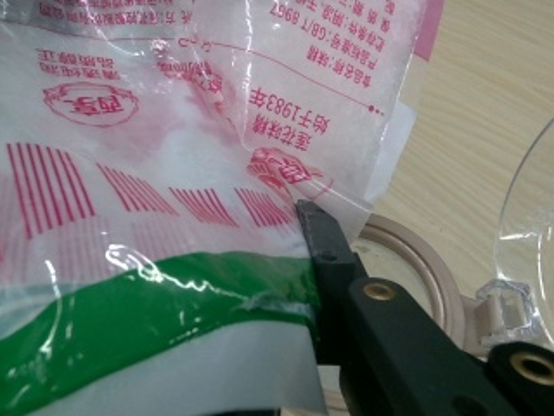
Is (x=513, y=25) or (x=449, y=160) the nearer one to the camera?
(x=449, y=160)

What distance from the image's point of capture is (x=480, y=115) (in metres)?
0.302

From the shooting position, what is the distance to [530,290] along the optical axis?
0.220 meters

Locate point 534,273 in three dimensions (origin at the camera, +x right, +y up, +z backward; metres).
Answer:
(0.151, -0.038, -0.225)

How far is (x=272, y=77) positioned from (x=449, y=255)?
0.168 m

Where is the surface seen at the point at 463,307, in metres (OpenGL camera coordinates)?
(0.062, -0.034, -0.128)

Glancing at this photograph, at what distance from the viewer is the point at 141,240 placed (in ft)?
0.225

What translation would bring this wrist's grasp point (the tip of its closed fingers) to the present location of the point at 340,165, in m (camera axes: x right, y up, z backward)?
(0.020, 0.025, -0.034)

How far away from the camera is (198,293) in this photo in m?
0.065

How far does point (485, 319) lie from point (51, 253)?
0.112 metres

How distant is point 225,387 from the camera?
5.7 cm

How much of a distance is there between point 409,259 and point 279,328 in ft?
0.293

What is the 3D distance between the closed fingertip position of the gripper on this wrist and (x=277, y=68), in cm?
6.3

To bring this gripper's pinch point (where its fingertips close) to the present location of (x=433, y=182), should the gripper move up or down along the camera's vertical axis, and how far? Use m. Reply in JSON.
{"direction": "up", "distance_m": 0.026}

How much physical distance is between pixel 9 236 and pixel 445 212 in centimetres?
25.0

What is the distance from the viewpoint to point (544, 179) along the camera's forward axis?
0.857ft

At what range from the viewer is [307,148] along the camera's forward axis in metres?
0.141

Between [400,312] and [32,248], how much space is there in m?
0.065

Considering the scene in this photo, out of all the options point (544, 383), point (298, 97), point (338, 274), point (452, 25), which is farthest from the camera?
point (452, 25)

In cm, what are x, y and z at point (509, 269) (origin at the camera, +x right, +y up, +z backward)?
(13.8, -3.7, -22.8)

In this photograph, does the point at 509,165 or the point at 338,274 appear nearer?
the point at 338,274

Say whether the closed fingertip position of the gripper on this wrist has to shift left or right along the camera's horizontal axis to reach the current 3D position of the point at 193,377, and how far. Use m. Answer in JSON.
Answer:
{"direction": "left", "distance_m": 0.017}

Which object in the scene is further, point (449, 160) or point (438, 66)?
point (438, 66)

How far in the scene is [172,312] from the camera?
6.2 centimetres

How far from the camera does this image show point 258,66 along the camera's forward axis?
13.5cm

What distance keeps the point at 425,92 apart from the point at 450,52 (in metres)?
0.062

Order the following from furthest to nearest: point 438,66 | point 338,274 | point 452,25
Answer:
1. point 452,25
2. point 438,66
3. point 338,274
